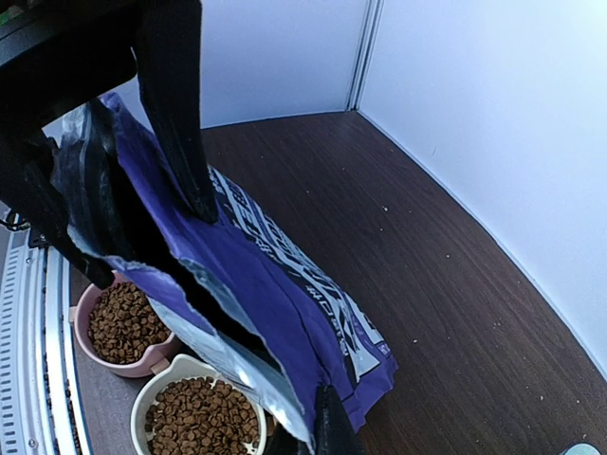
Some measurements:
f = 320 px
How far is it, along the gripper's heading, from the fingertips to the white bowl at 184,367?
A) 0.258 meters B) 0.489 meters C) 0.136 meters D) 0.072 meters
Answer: C
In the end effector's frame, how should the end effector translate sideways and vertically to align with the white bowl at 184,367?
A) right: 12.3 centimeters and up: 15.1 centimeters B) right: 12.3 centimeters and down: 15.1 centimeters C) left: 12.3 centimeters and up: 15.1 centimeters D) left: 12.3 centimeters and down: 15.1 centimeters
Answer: D
